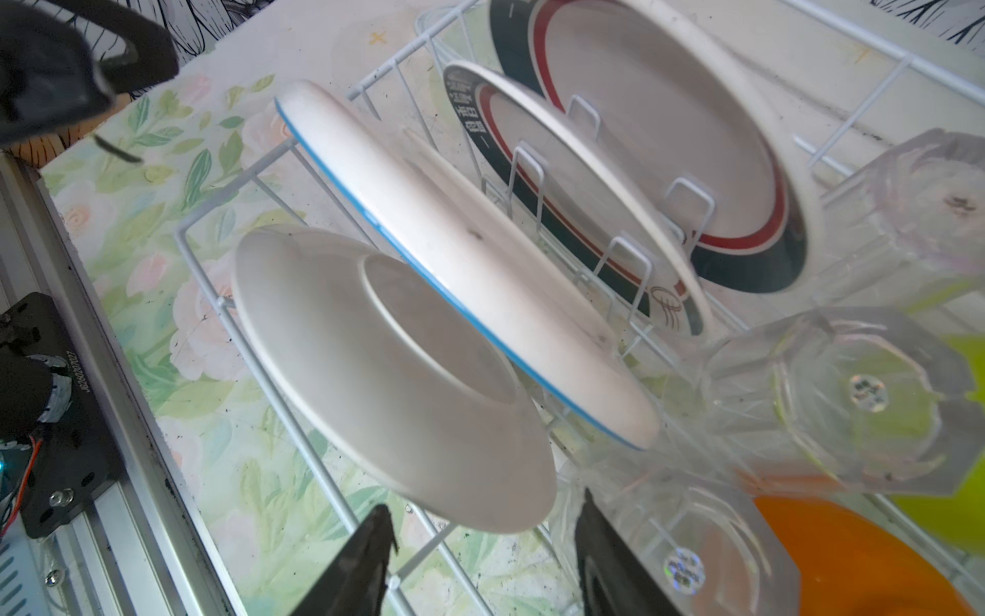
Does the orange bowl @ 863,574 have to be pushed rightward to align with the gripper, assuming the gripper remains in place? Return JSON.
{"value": false}
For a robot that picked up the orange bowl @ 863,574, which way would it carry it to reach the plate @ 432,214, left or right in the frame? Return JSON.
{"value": "left"}
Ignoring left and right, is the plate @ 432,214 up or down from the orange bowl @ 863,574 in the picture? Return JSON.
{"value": "up"}
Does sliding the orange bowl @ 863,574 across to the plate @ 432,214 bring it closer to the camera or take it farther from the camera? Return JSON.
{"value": "closer"}
